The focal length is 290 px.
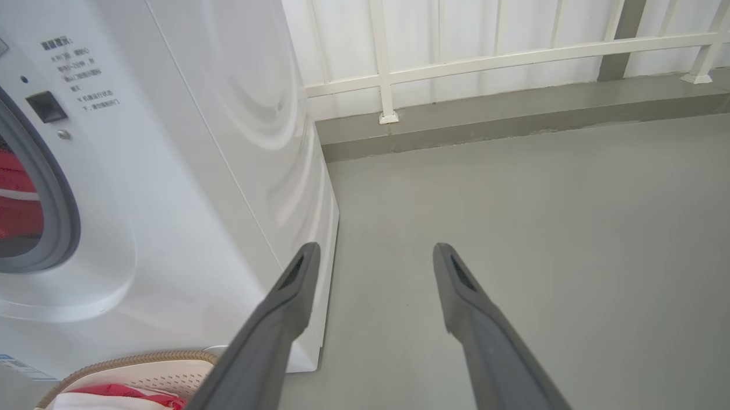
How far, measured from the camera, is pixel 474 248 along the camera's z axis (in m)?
0.607

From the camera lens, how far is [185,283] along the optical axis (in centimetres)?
30.6

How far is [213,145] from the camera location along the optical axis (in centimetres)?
25.2

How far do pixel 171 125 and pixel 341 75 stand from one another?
87.7 centimetres

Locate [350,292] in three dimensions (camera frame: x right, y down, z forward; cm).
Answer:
(-3.0, 17.6, 57.7)

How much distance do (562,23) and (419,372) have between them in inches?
43.58

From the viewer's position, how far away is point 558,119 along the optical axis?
897 mm

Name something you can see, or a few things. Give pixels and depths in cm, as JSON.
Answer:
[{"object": "cream railing", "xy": [382, 60], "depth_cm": 87.9}, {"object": "low grey kerb", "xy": [519, 112], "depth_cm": 93.6}]

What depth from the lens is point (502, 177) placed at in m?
0.774

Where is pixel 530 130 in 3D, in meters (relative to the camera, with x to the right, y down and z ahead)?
(0.540, -0.242, 0.923)

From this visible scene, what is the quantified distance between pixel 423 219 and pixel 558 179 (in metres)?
0.371

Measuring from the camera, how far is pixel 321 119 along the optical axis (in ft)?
3.552

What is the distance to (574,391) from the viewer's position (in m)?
0.381

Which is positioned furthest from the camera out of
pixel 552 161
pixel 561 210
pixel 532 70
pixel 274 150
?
pixel 532 70

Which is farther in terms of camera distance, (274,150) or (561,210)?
(561,210)

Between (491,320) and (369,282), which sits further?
(369,282)

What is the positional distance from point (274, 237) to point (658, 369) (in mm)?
559

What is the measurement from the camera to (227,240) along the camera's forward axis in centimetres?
26.6
